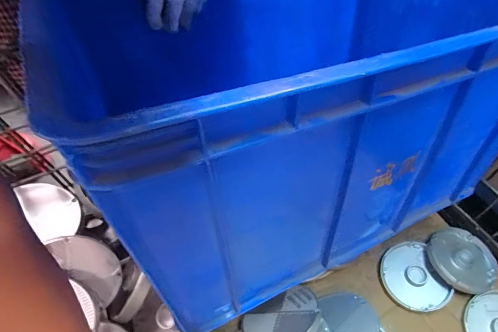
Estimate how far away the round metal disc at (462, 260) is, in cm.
64.4
